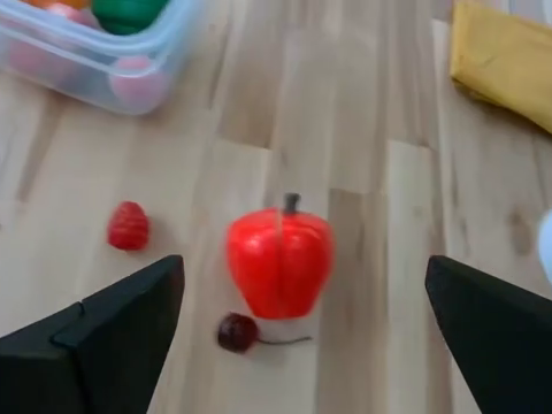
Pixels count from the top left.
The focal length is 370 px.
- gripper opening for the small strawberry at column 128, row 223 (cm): 2.0
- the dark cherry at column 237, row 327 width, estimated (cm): 2.2
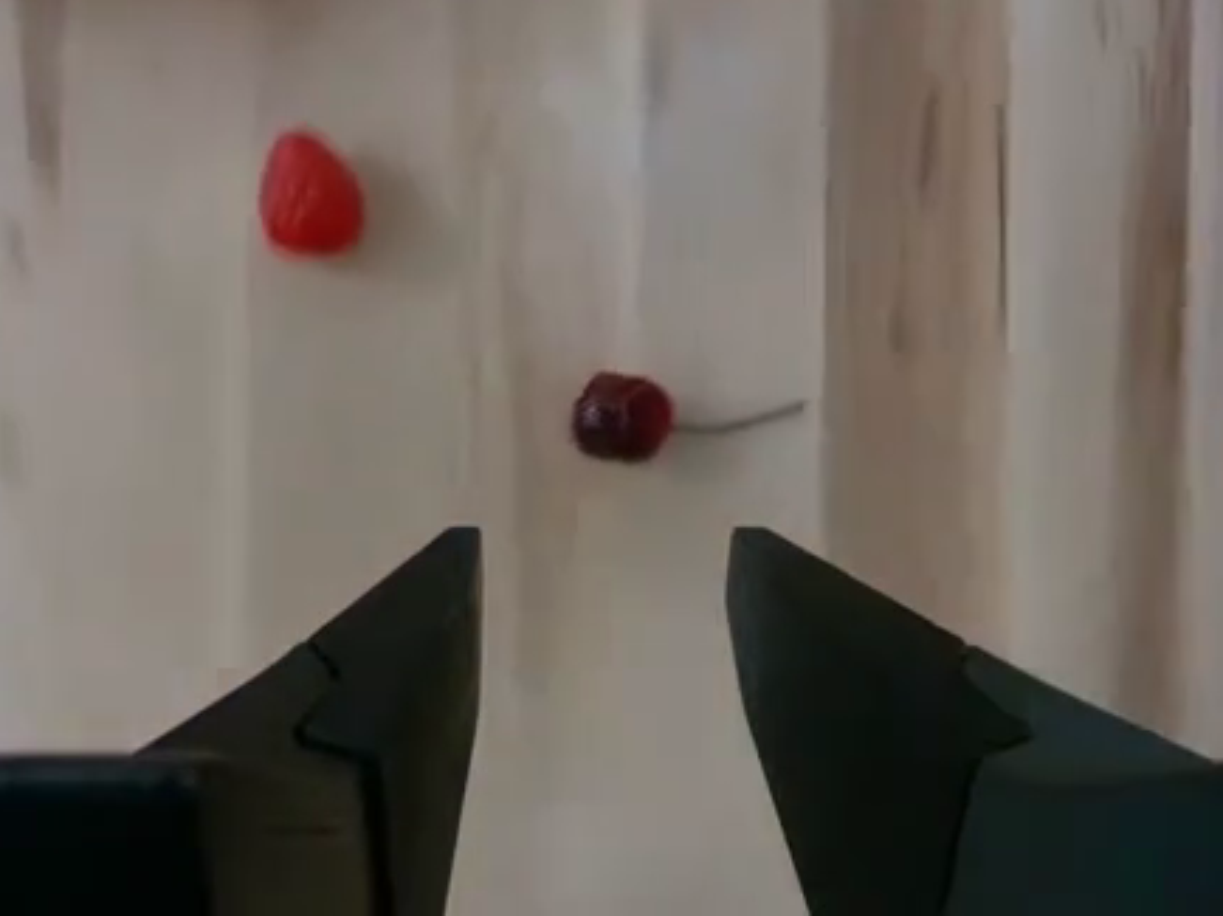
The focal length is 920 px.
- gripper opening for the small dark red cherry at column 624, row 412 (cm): 2.1
